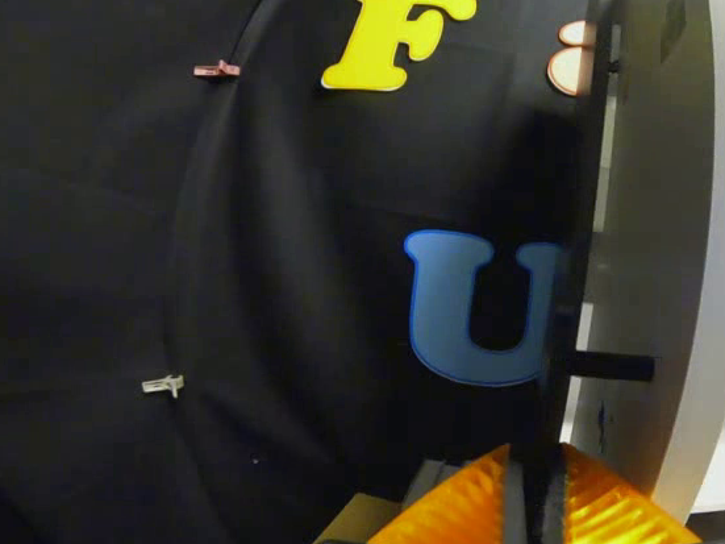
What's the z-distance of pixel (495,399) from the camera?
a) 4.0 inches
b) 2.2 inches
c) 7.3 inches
c) 7.3 inches
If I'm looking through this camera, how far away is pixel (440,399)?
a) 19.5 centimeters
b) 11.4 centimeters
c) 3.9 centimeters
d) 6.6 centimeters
a) 19.5 centimeters
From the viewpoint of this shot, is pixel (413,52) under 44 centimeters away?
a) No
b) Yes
b) Yes
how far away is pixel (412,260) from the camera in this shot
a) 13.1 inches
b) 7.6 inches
b) 7.6 inches
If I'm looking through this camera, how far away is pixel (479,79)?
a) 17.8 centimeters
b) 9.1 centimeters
a) 17.8 centimeters
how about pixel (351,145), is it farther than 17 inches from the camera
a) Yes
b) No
b) No
